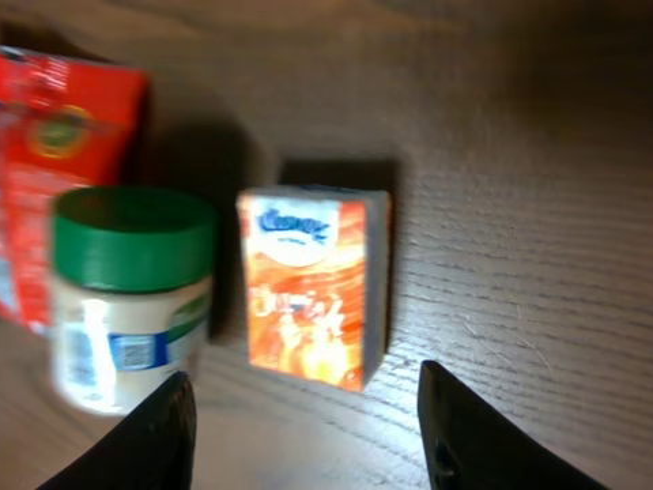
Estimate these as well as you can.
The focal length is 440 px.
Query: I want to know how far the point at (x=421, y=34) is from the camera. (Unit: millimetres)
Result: That's 154 mm.
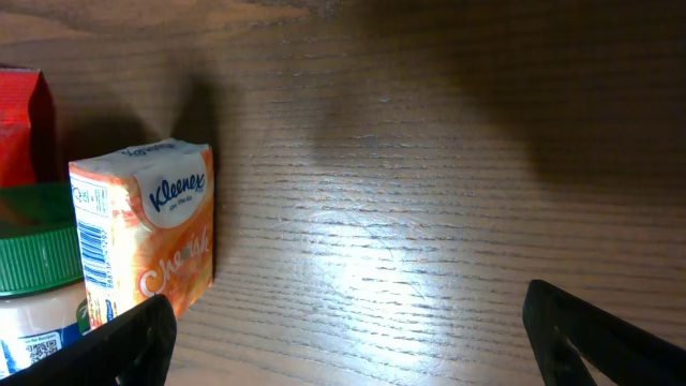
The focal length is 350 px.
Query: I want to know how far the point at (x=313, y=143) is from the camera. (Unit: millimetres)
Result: That's 144 mm.
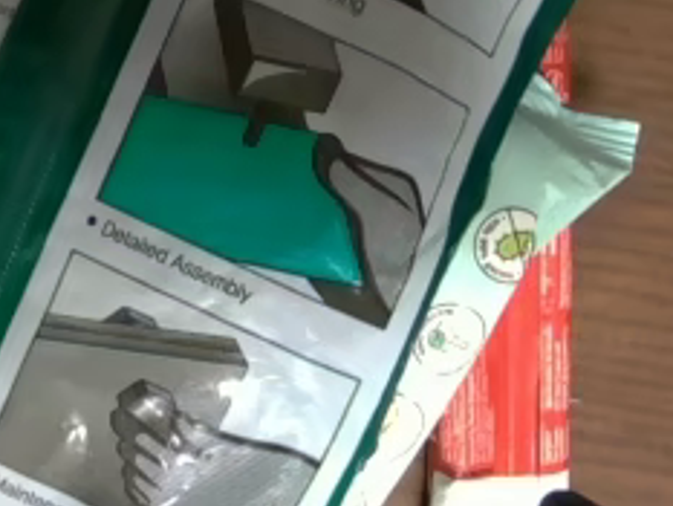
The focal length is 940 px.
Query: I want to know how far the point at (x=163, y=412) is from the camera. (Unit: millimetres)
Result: That's 151 mm.
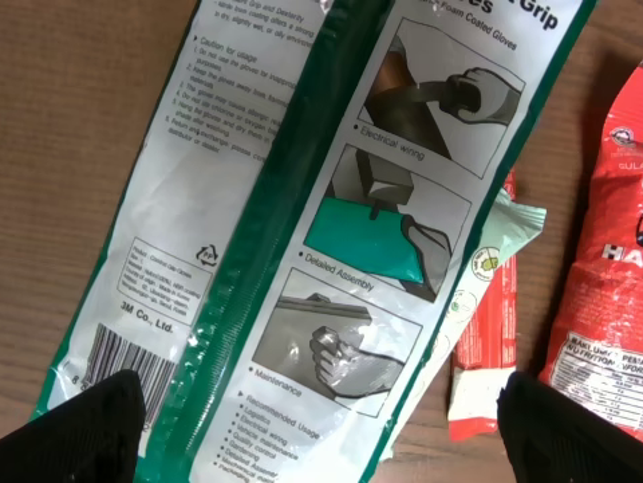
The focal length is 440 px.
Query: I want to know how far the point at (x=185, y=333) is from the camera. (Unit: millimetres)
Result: That's 157 mm.
